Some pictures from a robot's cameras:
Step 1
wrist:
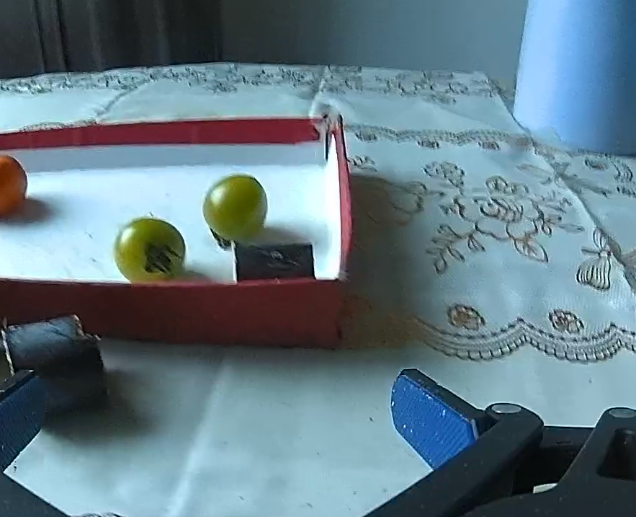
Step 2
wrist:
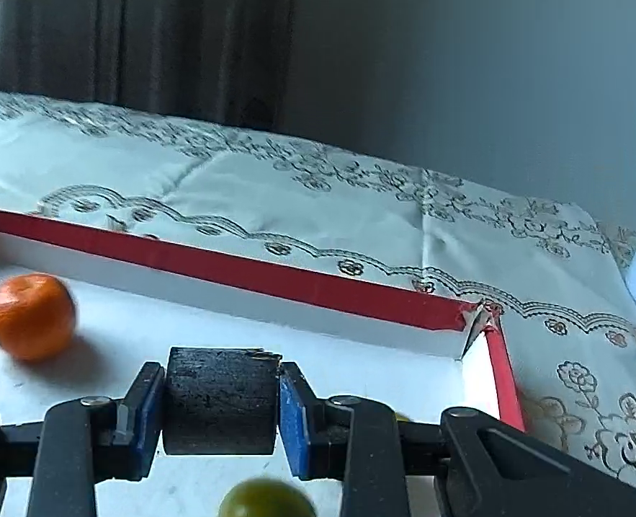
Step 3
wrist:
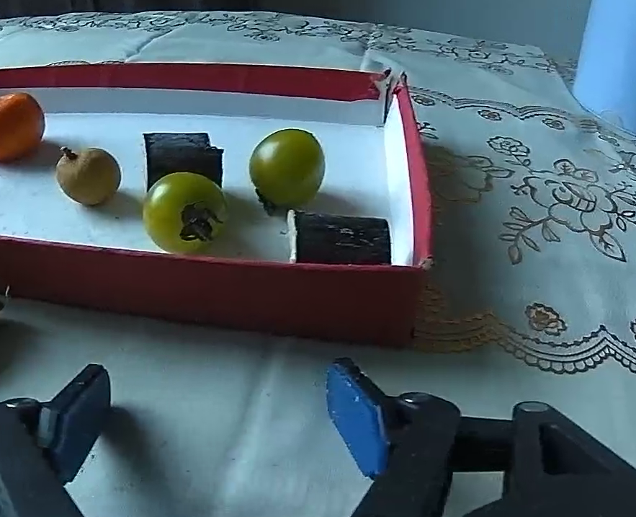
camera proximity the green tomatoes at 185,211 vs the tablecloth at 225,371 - the tablecloth
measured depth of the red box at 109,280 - 17.1 cm
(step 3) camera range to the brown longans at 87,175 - 22.8 cm
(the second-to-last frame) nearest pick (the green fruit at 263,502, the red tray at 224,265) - the green fruit
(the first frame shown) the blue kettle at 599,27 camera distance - 40.1 cm
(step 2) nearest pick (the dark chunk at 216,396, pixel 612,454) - the dark chunk at 216,396
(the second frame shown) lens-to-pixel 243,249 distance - 37.1 cm
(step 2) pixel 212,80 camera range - 117.7 cm
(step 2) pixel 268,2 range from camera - 120.0 cm
